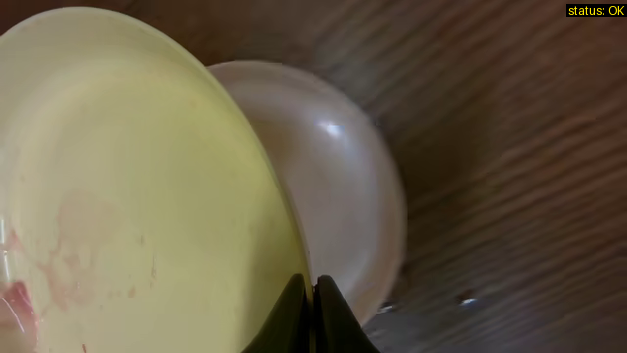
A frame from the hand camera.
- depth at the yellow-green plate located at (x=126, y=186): 0.117 meters
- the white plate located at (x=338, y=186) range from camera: 0.199 meters
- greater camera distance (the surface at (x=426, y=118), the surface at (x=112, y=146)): the surface at (x=426, y=118)
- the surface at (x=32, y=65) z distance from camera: 0.122 meters
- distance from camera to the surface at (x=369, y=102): 0.190 meters
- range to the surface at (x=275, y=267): 0.099 meters
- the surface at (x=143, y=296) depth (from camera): 0.118 meters
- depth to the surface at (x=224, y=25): 0.201 meters
